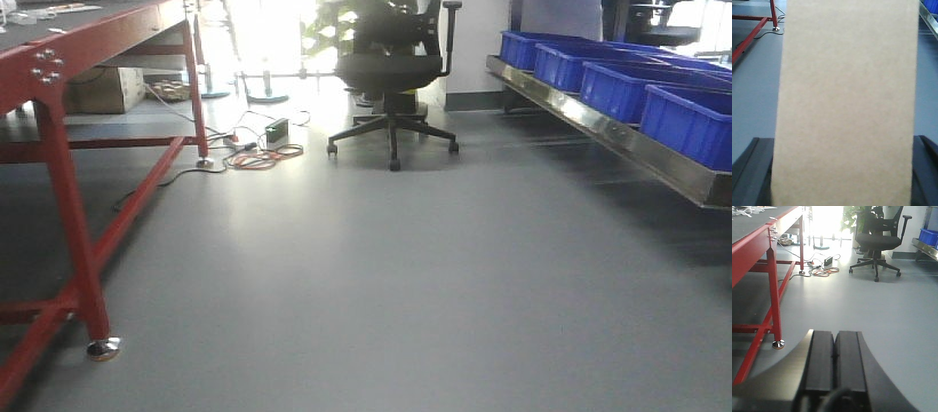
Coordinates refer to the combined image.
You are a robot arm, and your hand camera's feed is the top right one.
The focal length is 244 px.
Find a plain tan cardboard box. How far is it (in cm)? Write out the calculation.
Position in the image: (847, 94)
Endpoints: (779, 91), (914, 97)
Span in pixels = √((914 − 779)² + (97 − 91)²) = 135 px
Actual span ≈ 4.5 cm
Depth = focal length × actual span ÷ span in pixels = 244 × 4.5 ÷ 135 = 8.1 cm
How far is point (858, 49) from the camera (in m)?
0.082
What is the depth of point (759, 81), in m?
1.953
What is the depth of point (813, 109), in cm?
8.0
